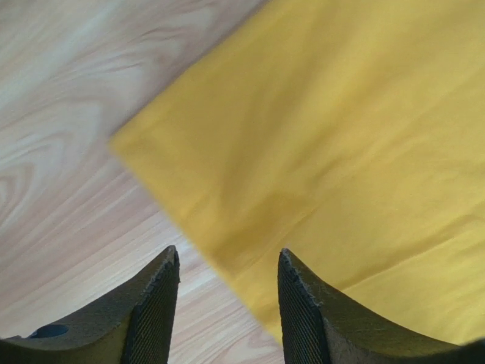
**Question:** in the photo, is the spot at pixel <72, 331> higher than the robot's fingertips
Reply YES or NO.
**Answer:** NO

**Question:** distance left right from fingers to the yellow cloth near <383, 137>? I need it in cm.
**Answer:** 9.9 centimetres right

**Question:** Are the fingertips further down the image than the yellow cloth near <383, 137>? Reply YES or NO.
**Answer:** YES

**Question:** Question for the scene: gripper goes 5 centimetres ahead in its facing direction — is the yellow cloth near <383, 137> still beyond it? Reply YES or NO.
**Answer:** YES

